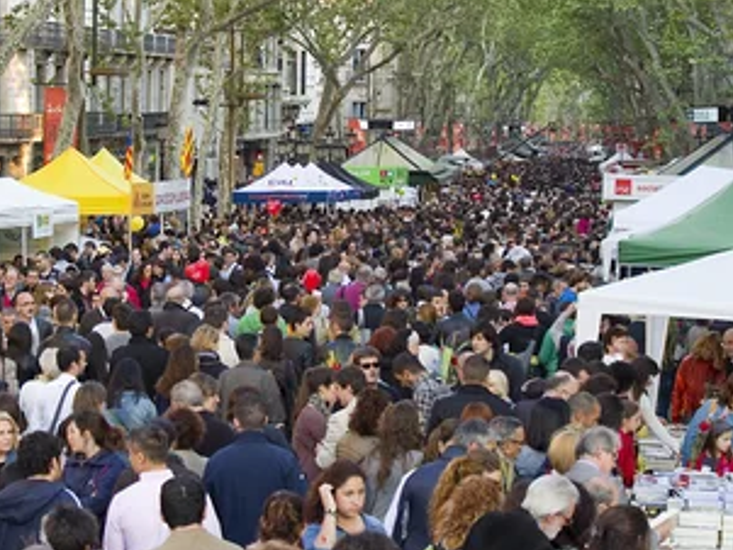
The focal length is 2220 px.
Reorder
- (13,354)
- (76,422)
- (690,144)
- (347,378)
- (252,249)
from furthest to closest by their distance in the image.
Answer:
(690,144)
(252,249)
(13,354)
(347,378)
(76,422)

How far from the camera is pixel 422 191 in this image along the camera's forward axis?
186ft

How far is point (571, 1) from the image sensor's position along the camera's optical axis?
48.5 meters

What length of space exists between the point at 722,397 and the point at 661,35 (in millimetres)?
52229

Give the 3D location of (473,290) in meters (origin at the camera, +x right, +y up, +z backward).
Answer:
(0.82, -0.12, -17.09)

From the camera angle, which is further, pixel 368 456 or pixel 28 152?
pixel 28 152

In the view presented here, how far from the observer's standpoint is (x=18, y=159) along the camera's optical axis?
194ft

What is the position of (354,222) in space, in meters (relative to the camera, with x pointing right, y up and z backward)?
(-0.20, 0.87, -36.90)

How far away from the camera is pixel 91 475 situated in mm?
9116

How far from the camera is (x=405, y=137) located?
7833cm

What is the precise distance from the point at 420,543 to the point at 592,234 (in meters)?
30.3

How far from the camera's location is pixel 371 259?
83.0 ft

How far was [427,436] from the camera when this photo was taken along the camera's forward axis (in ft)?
33.2

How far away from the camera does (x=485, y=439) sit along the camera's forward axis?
9282 mm

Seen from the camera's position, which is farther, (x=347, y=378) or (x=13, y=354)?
(x=13, y=354)

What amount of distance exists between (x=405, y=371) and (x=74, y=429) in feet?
10.6

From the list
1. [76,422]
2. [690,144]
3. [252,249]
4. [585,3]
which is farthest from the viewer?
[690,144]

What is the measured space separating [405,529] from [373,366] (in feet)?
9.16

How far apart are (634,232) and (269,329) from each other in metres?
8.38

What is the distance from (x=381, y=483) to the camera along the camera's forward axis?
9793 millimetres

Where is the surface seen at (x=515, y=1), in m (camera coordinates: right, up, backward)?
(4.42, 8.15, -66.01)

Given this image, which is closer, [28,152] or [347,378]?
[347,378]

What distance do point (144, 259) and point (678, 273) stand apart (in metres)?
11.1
